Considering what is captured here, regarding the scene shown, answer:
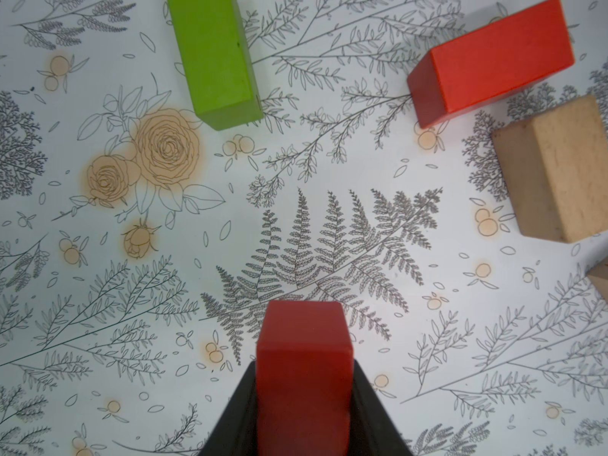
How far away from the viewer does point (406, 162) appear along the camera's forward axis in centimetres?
15.0

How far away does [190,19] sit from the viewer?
117 millimetres

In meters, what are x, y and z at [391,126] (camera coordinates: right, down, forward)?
(0.050, -0.055, 0.148)

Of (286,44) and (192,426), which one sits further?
(192,426)

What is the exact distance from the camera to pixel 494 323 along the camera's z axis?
0.518ft

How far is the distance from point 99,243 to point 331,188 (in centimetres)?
14.9

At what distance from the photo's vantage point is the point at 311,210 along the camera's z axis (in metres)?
0.15

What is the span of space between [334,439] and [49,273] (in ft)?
0.64

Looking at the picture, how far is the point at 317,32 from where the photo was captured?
0.14 m

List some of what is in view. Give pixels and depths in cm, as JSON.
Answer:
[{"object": "red block", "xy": [304, 336], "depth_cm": 8.2}]

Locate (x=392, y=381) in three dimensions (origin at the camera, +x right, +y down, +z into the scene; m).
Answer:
(0.056, 0.091, 0.163)

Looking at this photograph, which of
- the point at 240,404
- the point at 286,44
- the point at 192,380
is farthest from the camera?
the point at 192,380

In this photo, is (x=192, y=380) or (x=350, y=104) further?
(x=192, y=380)

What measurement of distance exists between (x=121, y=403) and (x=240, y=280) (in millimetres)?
116

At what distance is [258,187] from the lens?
15.3cm

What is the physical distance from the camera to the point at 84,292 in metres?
0.16

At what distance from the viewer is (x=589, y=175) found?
121 millimetres

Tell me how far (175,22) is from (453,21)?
146mm
